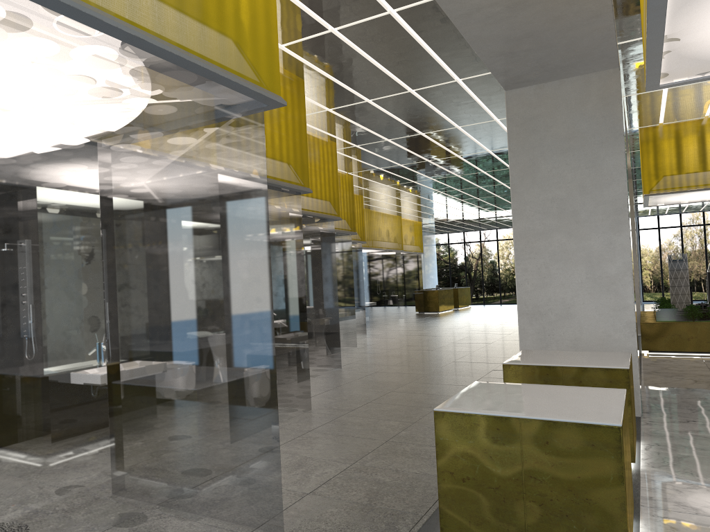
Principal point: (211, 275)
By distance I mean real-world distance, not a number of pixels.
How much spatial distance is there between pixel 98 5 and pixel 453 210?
3205cm

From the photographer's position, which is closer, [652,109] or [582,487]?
[582,487]

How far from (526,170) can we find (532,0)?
375 centimetres

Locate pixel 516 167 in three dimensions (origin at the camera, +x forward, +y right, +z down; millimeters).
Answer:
(9954, 5148, -1814)

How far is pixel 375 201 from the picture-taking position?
1068 inches

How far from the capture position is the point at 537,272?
9.78 metres

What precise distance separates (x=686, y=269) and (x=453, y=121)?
9.08 metres

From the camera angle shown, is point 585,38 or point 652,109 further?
point 652,109

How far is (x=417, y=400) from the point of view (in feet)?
35.6

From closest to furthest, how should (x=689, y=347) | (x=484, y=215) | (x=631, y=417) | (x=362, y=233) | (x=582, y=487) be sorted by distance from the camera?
(x=582, y=487) → (x=631, y=417) → (x=689, y=347) → (x=362, y=233) → (x=484, y=215)

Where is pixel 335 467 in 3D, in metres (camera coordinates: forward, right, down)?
(7.15, 1.50, 2.33)

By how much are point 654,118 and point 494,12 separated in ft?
34.2

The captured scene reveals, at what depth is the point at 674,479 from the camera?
6.27 metres

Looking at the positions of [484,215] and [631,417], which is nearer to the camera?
[631,417]

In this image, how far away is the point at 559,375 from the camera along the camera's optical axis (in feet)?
22.8

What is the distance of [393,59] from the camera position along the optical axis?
9849 millimetres

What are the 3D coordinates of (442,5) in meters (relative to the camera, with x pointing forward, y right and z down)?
(6.79, 2.67, -3.10)

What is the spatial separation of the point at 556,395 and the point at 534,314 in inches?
203

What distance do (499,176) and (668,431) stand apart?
15.5 meters

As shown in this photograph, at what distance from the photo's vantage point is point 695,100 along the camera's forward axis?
42.5 feet

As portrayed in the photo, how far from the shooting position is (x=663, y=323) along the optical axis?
604 inches

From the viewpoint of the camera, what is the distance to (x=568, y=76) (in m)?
9.43

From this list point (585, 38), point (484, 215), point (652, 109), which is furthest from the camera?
point (484, 215)
